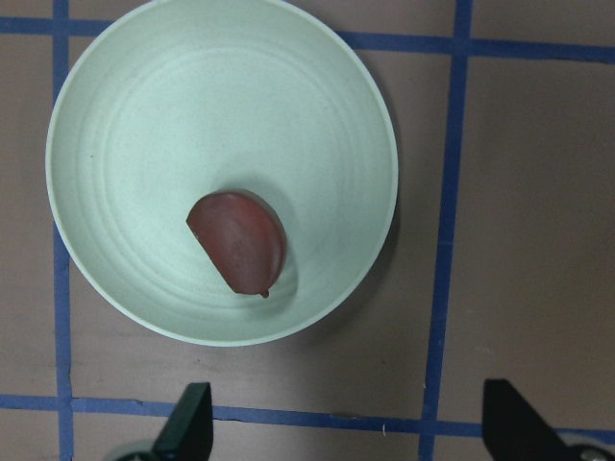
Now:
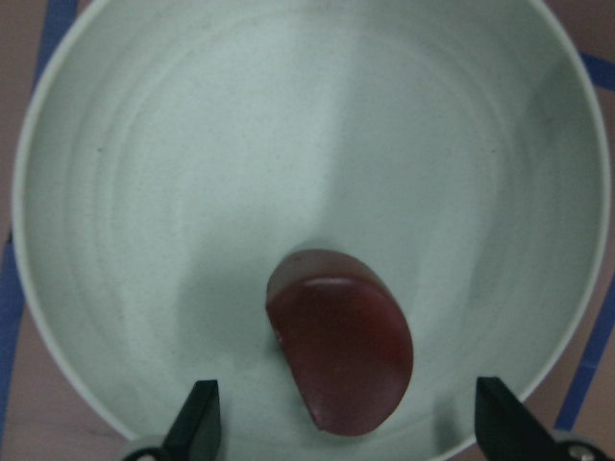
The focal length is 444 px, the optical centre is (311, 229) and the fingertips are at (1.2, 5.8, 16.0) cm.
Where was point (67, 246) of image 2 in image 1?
[82, 213]
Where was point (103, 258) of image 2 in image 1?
[105, 219]
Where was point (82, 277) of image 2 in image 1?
[94, 230]
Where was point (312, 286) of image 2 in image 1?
[206, 202]
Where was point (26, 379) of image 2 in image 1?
[78, 305]
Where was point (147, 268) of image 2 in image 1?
[132, 222]
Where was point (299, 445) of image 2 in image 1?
[243, 320]
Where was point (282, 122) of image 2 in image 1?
[189, 119]
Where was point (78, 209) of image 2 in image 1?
[85, 192]
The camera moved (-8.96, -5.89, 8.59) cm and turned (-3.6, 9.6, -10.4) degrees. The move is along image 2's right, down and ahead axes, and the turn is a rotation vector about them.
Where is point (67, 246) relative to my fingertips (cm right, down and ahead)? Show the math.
In image 1: (82, 213)
Lens distortion: small
Corrected for the turn = (82, 213) rotated by (3.6, -9.6, 10.4) degrees = (-14, 128)
Disparity in y = 128 - 246 = -118 px
Pixels from centre = 128 - 229 = -101 px
Depth = (focal length * move down - pixels from centre * move ahead) / disparity = (444 * (-5.89) - (-101) * 8.59) / (-118) = (-2615.16 - (-867.59)) / (-118) = -1747.57 / (-118) = 14.8 cm
Right of the camera = (x - centre x) * depth / focal length = (67 - 311) * 14.8 / 444 = -8.1 cm
Down from the camera = (y - centre y) * depth / focal length = (246 - 229) * 14.8 / 444 = 0.6 cm
From the fingertips = (right, down, depth) - fingertips = (-8.1, 0.6, 14.8) - (1.2, 5.8, 16.0) = (-9.3, -5.2, -1.2) cm
Between the fingers? no
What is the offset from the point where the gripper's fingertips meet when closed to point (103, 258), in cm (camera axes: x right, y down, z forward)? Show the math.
In image 1: (105, 219)
Lens distortion: small
Corrected for the turn = (105, 219) rotated by (3.6, -9.6, 10.4) degrees = (13, 140)
Disparity in y = 140 - 258 = -118 px
Pixels from centre = 140 - 229 = -89 px
Depth = (focal length * move down - pixels from centre * move ahead) / disparity = (444 * (-5.89) - (-89) * 8.59) / (-118) = (-2615.16 - (-764.51)) / (-118) = -1850.65 / (-118) = 15.7 cm
Right of the camera = (x - centre x) * depth / focal length = (103 - 311) * 15.7 / 444 = -7.4 cm
Down from the camera = (y - centre y) * depth / focal length = (258 - 229) * 15.7 / 444 = 1.0 cm
From the fingertips = (right, down, depth) - fingertips = (-7.4, 1.0, 15.7) - (1.2, 5.8, 16.0) = (-8.6, -4.8, -0.3) cm
Between the fingers? no
